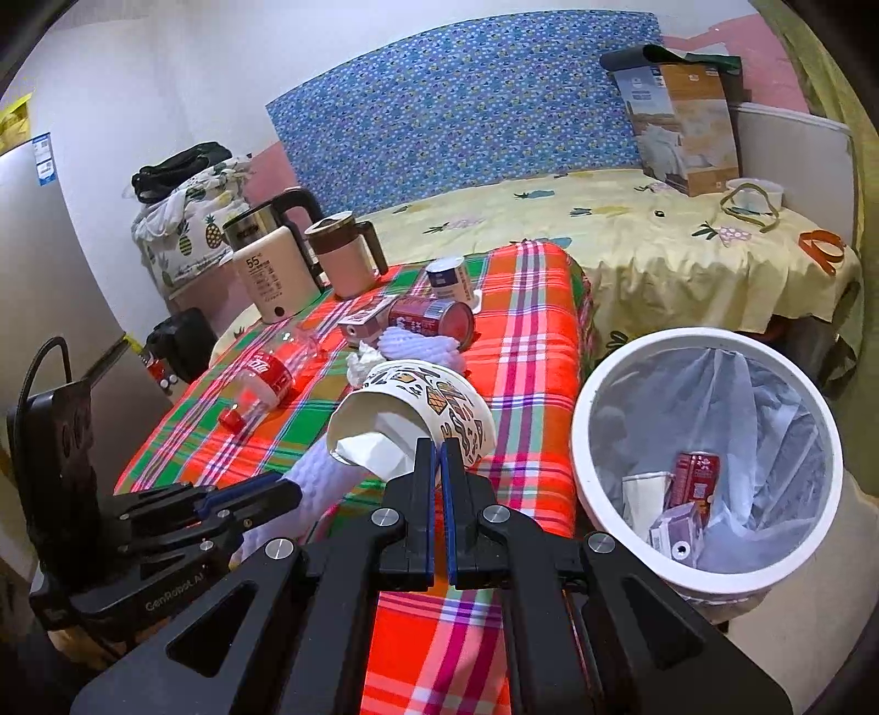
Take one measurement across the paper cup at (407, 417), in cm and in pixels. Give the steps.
Actual size ≈ 7.9 cm
Opposite edges: (327, 430), (486, 405)
Apparent size = √((486 - 327)² + (430 - 405)²) = 161 px
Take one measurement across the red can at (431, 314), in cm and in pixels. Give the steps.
Actual size ≈ 9.1 cm
Opposite edges: (394, 302), (473, 329)
Apparent size = √((473 - 394)² + (329 - 302)²) = 83 px
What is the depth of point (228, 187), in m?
1.052
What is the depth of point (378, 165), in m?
1.385
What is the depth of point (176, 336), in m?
1.013
